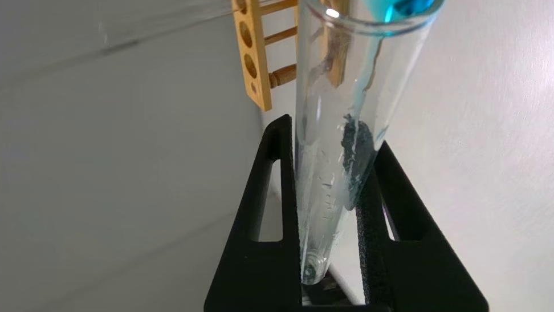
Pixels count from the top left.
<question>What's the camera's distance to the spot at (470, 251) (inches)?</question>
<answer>It's about 12 in away.</answer>
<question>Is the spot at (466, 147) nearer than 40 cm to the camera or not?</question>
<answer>yes</answer>
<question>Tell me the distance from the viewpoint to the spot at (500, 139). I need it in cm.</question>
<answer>I'd estimate 22 cm.</answer>
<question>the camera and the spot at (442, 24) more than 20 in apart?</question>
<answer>no</answer>
